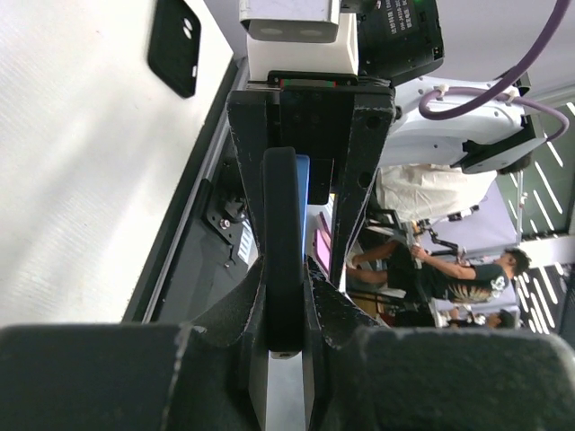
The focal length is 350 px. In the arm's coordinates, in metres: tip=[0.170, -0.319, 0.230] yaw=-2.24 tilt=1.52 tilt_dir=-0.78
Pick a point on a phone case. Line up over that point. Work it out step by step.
Phone case: pixel (173, 46)
Where the gripper would land: left of the picture
Error right in the picture ~ 0.057 m
Error up in the picture ~ 0.375 m
Picture right, in the arm's axes = (cos(yaw), sin(yaw)) = (cos(-2.24), sin(-2.24)) = (-0.620, -0.784)
Picture up, in the arm's axes = (-sin(yaw), cos(yaw)) = (0.784, -0.620)
Move = error right * picture right + error up * picture up = 0.057 * (-0.620, -0.784) + 0.375 * (0.784, -0.620) = (0.259, -0.277) m
Goal = tip + move = (0.170, -0.319) + (0.259, -0.277) = (0.429, -0.596) m
Length of the move = sqrt(0.259**2 + (-0.277)**2) = 0.379 m
Already lined up (within 0.02 m)? 0.379 >= 0.02, so no
